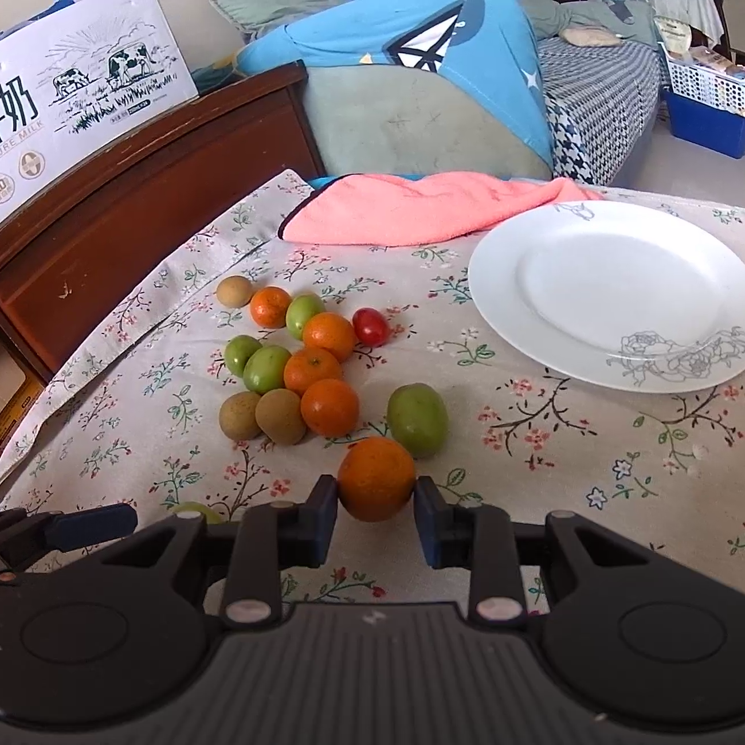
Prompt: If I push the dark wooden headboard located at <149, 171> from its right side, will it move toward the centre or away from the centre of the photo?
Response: away from the centre

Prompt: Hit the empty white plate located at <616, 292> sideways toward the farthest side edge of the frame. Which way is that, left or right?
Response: left

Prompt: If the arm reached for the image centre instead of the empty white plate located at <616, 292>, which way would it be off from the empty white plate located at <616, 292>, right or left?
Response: left

